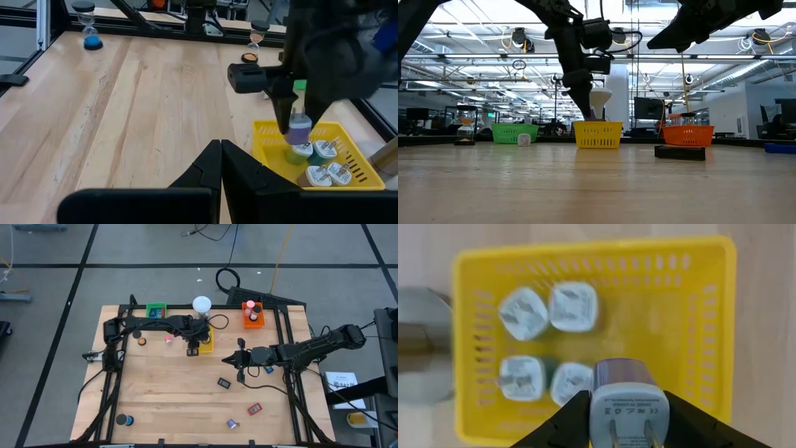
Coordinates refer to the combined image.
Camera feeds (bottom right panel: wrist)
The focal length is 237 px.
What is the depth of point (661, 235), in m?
0.167
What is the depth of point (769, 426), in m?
0.163
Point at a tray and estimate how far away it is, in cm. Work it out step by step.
Position in the image: (709, 333)
Edge pixels: (453, 349), (734, 333)
Span in pixels = √((734 − 453)² + (349 − 333)²) = 281 px
True span ≈ 15.1 cm
Depth = focal length × true span / span in pixels = 237 × 15.1 / 281 = 12.7 cm
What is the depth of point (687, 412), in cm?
8.2
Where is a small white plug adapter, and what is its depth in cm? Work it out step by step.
Position in the image: (627, 419)
Edge pixels: (590, 412), (669, 412)
Span in pixels = 669 − 590 = 79 px
True span ≈ 3.0 cm
Depth = focal length × true span / span in pixels = 237 × 3.0 / 79 = 9.0 cm
